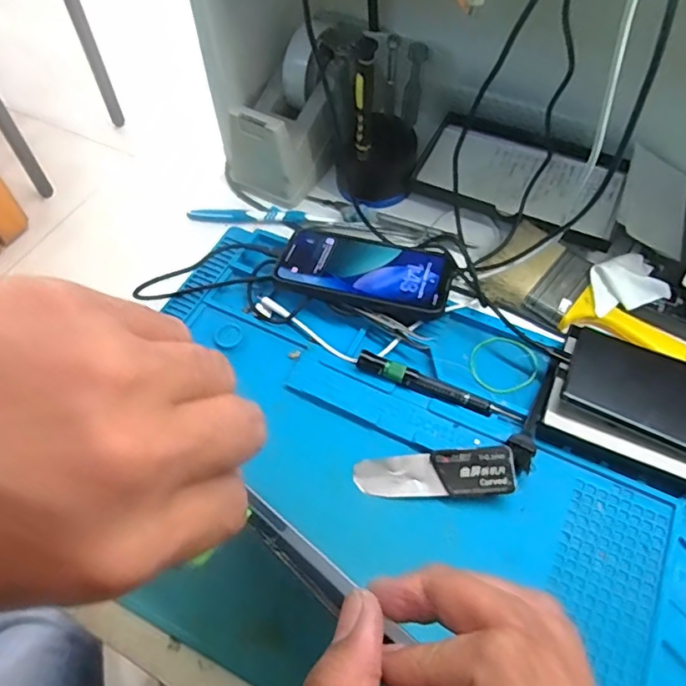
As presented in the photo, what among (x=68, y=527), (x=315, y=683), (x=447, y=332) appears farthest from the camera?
(x=447, y=332)

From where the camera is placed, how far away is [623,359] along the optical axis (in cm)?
42.6

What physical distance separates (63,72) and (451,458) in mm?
1856

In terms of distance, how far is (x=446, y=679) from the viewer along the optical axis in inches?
6.52

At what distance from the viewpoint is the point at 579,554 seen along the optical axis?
0.380 m

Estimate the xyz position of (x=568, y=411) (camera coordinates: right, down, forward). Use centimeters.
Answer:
(17.2, 5.2, 42.8)

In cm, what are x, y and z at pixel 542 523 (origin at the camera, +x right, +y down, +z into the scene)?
(13.8, 12.6, 39.1)

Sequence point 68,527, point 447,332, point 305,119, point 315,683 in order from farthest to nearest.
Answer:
point 305,119 → point 447,332 → point 315,683 → point 68,527

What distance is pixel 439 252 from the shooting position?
0.499 meters

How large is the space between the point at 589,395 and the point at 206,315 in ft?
1.035

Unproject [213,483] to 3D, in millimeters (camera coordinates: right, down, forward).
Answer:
(-38, 42, 167)

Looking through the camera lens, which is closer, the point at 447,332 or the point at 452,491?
the point at 452,491

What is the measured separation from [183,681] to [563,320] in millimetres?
383

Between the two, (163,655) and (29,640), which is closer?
(163,655)

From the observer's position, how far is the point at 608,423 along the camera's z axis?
0.418 meters

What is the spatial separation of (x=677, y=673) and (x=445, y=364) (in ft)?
0.807

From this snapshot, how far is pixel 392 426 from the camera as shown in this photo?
0.425 m

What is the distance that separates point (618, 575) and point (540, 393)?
0.439ft

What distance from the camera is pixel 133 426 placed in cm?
13.5

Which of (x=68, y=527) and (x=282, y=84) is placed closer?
(x=68, y=527)

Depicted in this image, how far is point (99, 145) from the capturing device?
1801 mm

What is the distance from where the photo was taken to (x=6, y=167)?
1.592 meters

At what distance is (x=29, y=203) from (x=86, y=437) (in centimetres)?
172.5
